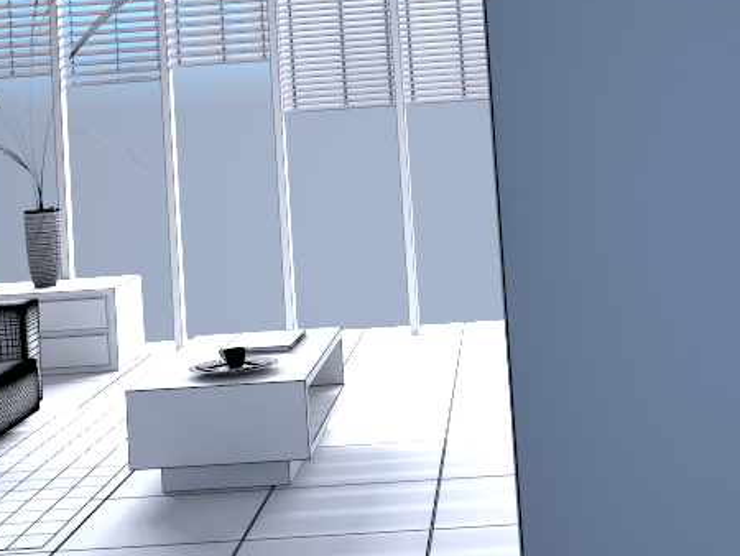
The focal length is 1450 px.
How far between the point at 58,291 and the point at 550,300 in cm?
619

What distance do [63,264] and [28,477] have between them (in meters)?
3.01

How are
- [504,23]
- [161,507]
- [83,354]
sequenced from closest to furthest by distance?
[504,23]
[161,507]
[83,354]

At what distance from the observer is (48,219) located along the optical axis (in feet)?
27.5

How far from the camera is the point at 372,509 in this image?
510 centimetres

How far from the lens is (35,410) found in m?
6.83

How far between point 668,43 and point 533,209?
1.13 ft

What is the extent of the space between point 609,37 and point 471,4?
6.33m

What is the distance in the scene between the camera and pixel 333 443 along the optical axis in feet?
20.0

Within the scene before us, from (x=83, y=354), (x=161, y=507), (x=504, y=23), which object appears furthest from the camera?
(x=83, y=354)

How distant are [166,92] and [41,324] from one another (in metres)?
1.50

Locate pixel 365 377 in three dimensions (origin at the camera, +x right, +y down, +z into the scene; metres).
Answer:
(-0.02, 0.48, 7.47)

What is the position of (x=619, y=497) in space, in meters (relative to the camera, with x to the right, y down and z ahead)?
(0.40, 0.34, 2.38)

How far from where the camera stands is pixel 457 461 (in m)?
5.65

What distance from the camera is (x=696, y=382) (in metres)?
2.35

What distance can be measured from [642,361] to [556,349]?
0.14 m

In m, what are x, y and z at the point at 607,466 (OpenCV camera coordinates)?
(0.38, 0.29, 2.38)

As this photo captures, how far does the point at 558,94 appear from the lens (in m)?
2.31

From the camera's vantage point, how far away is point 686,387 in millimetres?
2351

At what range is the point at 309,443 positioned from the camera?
540 centimetres

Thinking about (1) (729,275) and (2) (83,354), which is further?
(2) (83,354)

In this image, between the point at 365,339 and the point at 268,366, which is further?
the point at 365,339
